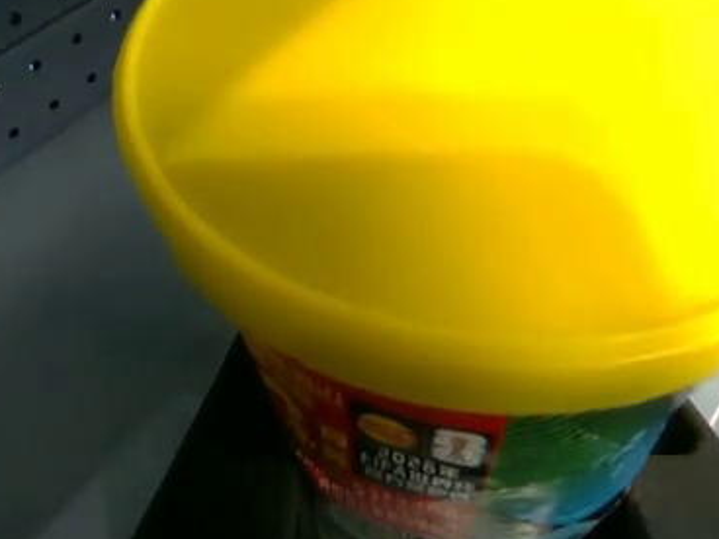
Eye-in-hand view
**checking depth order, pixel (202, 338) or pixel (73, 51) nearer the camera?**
That would be pixel (202, 338).

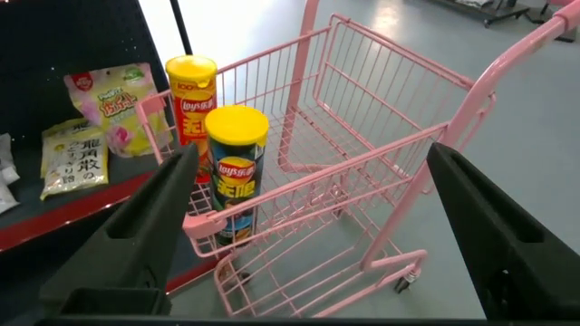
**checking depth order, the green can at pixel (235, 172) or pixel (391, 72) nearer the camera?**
That would be the green can at pixel (235, 172).

